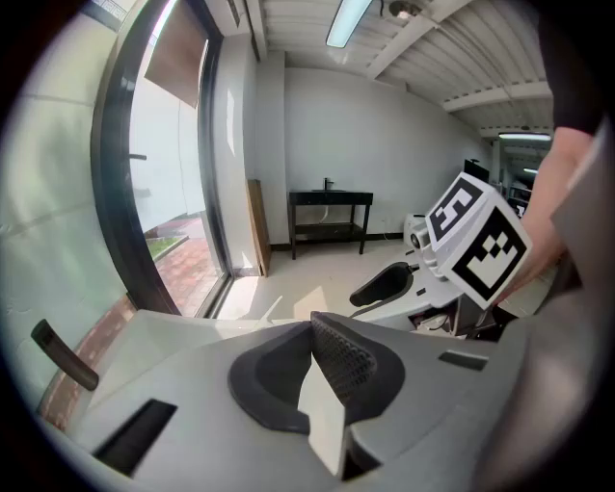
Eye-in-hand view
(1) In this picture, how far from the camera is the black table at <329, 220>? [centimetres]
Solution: 214.3 cm
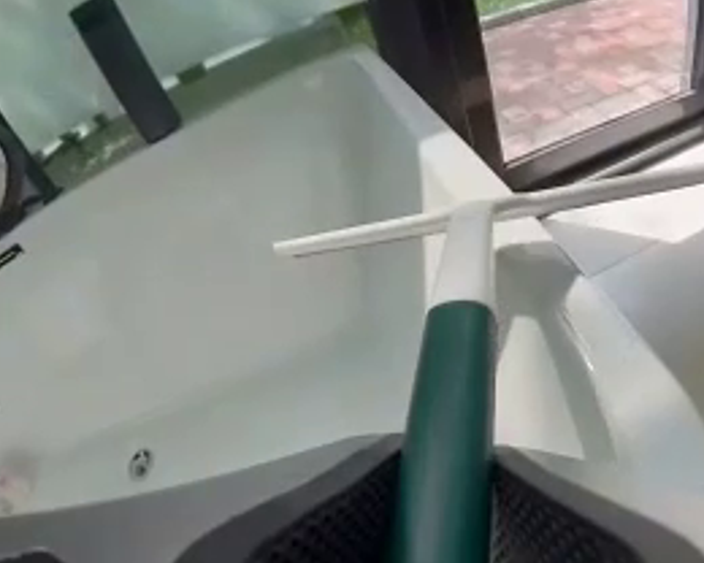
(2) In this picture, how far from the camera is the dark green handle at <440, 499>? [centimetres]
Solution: 9.6 cm
